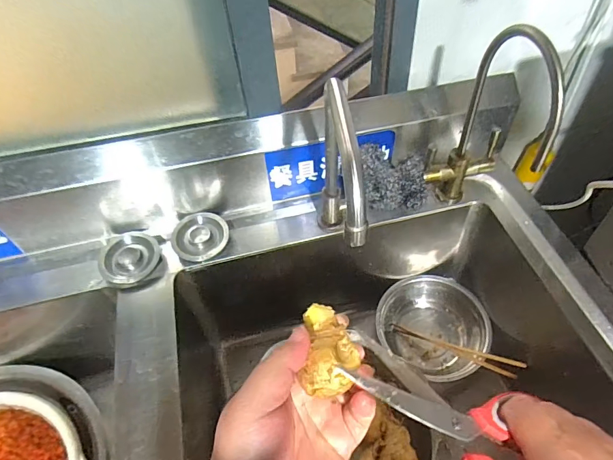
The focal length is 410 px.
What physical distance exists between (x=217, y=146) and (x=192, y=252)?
159mm

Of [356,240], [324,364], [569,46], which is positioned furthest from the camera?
[569,46]

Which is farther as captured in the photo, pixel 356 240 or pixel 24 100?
pixel 24 100

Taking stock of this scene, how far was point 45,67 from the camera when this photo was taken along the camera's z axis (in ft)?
1.873

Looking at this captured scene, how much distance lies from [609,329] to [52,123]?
0.817m

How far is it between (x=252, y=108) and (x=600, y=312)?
55.4 cm

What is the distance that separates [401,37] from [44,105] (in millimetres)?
511

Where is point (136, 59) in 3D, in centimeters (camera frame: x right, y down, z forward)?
(-22.9, -22.9, 58.6)

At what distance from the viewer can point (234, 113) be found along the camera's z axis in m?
0.631

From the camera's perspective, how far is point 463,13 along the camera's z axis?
0.572 meters

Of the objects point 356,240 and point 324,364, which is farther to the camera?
point 356,240

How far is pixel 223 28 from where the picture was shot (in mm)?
542

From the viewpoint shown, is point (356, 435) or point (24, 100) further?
point (24, 100)

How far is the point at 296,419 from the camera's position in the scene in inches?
9.62

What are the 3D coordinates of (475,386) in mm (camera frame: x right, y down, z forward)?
(300, 277, 694)

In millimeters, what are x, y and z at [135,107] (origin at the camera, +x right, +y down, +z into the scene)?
(-250, -179, 632)

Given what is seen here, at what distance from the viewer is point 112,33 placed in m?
0.558

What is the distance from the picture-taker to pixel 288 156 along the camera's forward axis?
60.9cm

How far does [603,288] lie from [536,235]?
0.375 ft

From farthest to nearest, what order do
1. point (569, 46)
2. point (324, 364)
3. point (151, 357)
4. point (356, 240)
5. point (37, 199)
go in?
point (569, 46) → point (37, 199) → point (151, 357) → point (356, 240) → point (324, 364)

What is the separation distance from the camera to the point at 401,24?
574mm

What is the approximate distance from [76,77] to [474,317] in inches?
28.96

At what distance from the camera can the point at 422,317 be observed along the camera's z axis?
775 millimetres
